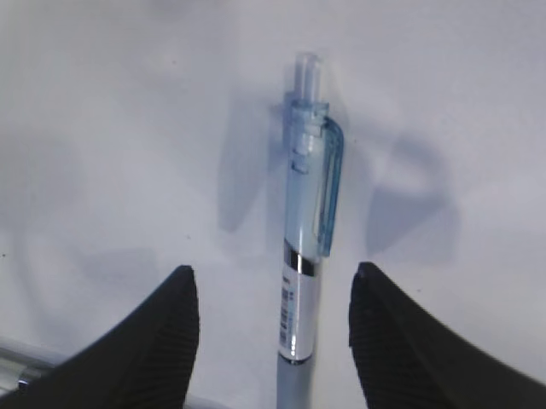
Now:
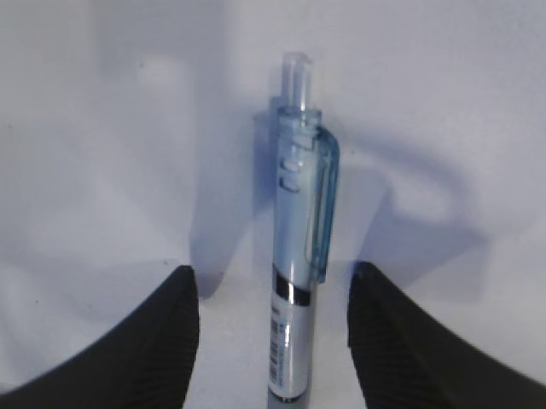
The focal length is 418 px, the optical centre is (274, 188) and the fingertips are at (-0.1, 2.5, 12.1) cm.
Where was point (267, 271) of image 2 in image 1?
[278, 245]
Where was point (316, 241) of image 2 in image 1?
[322, 219]
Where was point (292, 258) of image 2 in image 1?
[301, 232]
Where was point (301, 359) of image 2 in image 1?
[308, 325]
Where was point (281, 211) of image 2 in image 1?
[293, 190]
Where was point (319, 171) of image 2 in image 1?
[326, 156]
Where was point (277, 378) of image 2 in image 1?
[286, 342]
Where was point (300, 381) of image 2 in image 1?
[307, 345]
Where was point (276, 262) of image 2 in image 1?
[287, 236]
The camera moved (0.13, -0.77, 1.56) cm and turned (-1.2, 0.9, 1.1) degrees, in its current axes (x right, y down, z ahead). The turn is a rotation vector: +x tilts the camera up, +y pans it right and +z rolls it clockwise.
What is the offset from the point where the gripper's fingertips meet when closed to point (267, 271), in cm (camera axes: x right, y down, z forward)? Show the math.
Same point in image 1: (278, 245)
Lens distortion: small
Without the rotation = (278, 245) rotated by (1.2, -0.9, -1.1) degrees = (272, 236)
Disparity in y = 236 - 271 = -35 px
Pixels from centre = 236 - 188 = 48 px
Depth = (focal length * move down - pixels from centre * move ahead) / disparity = (418 * (-0.77) - 48 * 1.56) / (-35) = (-321.86 - 74.88) / (-35) = -396.74 / (-35) = 11.3 cm
Right of the camera = (x - centre x) * depth / focal length = (267 - 274) * 11.3 / 418 = -0.2 cm
Down from the camera = (y - centre y) * depth / focal length = (271 - 188) * 11.3 / 418 = 2.2 cm
From the fingertips = (right, down, depth) - fingertips = (-0.2, 2.2, 11.3) - (-0.1, 2.5, 12.1) = (-0.1, -0.3, -0.8) cm
Between the fingers? yes
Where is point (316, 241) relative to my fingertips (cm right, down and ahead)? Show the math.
Same point in image 1: (322, 219)
Lens distortion: small
Without the rotation = (322, 219) rotated by (1.2, -0.9, -1.1) degrees = (316, 209)
Disparity in y = 209 - 241 = -32 px
Pixels from centre = 209 - 188 = 21 px
Depth = (focal length * move down - pixels from centre * move ahead) / disparity = (418 * (-0.77) - 21 * 1.56) / (-32) = (-321.86 - 32.76) / (-32) = -354.62 / (-32) = 11.1 cm
Right of the camera = (x - centre x) * depth / focal length = (316 - 274) * 11.1 / 418 = 1.1 cm
Down from the camera = (y - centre y) * depth / focal length = (241 - 188) * 11.1 / 418 = 1.4 cm
From the fingertips = (right, down, depth) - fingertips = (1.1, 1.4, 11.1) - (-0.1, 2.5, 12.1) = (1.2, -1.1, -1.0) cm
Between the fingers? maybe
